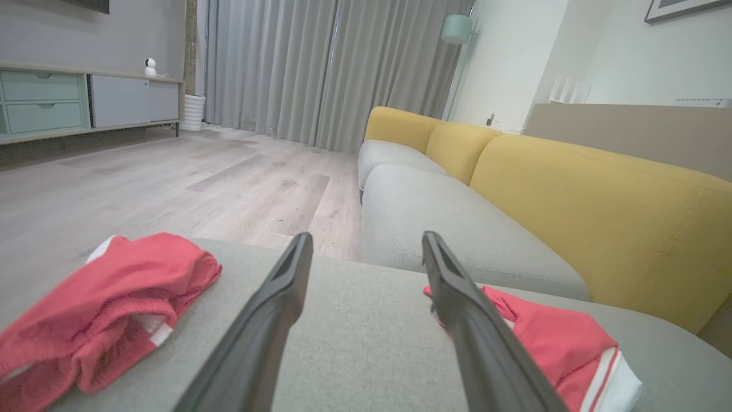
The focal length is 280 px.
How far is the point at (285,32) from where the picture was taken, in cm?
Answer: Roughly 322.1 centimeters from the viewpoint.
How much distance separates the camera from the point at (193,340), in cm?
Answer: Approximately 27.4 centimeters.
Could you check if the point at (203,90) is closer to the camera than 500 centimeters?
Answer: yes
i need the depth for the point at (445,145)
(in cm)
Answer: It's roughly 223.7 centimeters from the lens.
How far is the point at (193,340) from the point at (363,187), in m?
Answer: About 1.457 meters.
